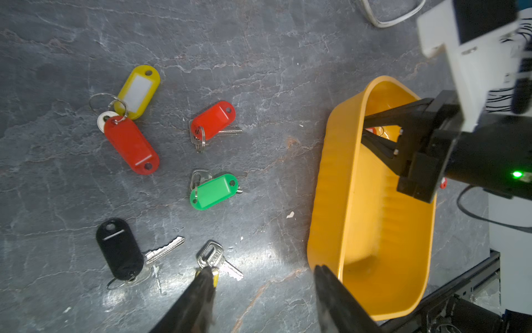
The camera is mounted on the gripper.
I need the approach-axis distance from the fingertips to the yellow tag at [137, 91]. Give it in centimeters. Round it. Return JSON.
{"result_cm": 10}
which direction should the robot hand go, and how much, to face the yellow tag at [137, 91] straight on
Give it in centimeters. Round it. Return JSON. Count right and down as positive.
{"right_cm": -10, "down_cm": -7}
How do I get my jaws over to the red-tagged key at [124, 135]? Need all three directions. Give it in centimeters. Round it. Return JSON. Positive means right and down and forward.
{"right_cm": -11, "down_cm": -4, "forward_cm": 8}
